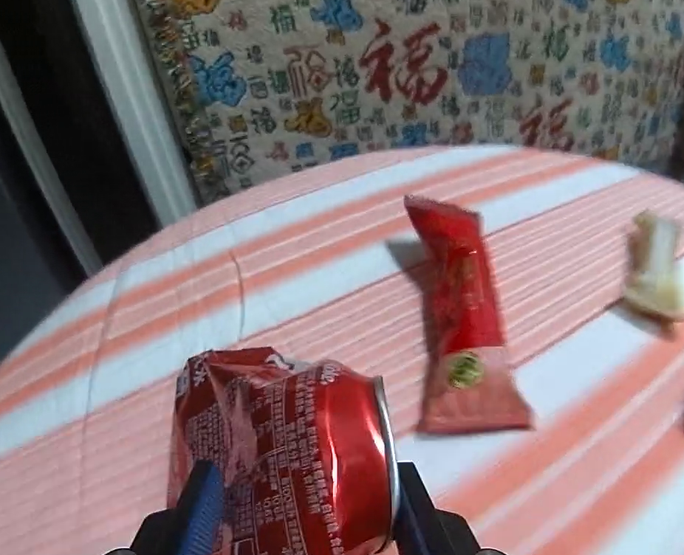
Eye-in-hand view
- What's the camera depth reading for pixel 583,441?
- Roughly 15.3 centimeters.
- is the camera less than 22 centimeters away from pixel 85,552
- Yes.
- need distance pixel 85,552 to pixel 583,441
- Roughly 20.4 centimeters.
- For this image, determine the depth of pixel 617,435.
- Roughly 15.3 centimeters.
- For pixel 643,481 and pixel 179,71, whose distance to the camera is larger?
- Pixel 179,71.
- Looking at this photo, is pixel 136,34 or pixel 176,300 farther from where the picture was taken?
- Pixel 136,34.
